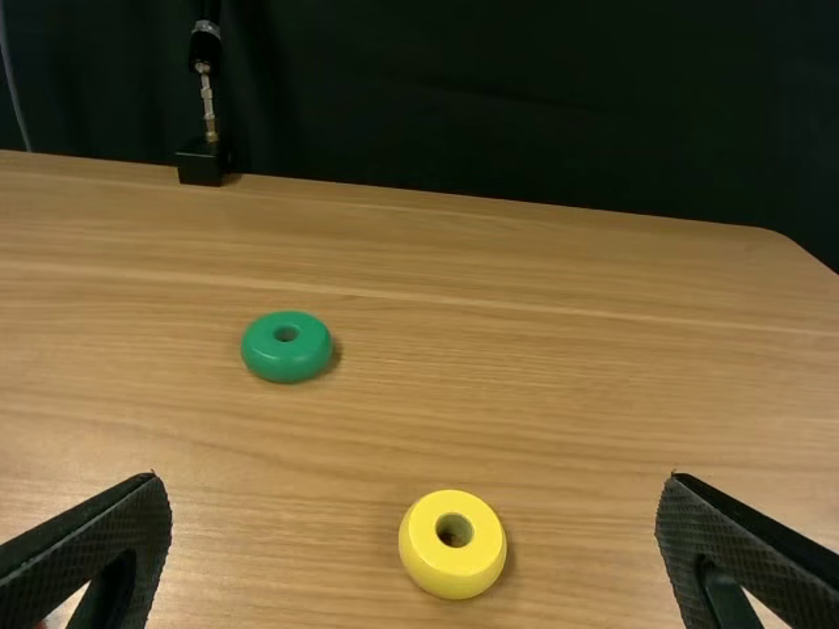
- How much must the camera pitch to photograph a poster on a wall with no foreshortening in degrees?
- 35°
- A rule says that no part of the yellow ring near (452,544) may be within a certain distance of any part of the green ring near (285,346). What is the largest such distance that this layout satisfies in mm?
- 114 mm
